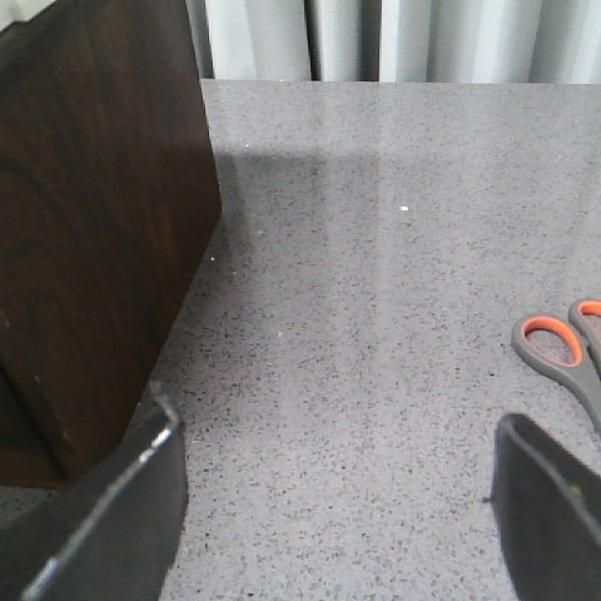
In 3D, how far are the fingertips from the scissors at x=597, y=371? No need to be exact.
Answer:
29 cm
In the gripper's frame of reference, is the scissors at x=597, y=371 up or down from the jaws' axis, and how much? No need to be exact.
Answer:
down 10 cm
